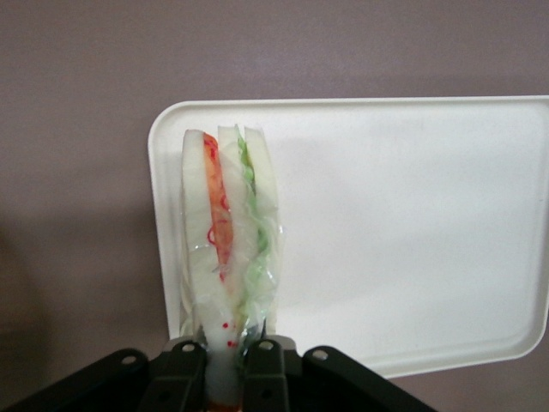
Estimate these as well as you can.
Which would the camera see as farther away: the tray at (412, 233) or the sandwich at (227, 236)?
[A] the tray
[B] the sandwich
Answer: [A] the tray
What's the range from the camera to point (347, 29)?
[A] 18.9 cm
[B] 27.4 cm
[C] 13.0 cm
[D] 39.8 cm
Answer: [B] 27.4 cm
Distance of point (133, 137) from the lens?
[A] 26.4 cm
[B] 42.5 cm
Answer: [A] 26.4 cm
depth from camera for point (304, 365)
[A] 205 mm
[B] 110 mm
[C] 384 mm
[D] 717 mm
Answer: [B] 110 mm
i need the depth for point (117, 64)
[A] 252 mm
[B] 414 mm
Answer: [A] 252 mm
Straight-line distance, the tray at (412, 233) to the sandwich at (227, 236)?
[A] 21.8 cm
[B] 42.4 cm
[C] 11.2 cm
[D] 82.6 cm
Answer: [A] 21.8 cm
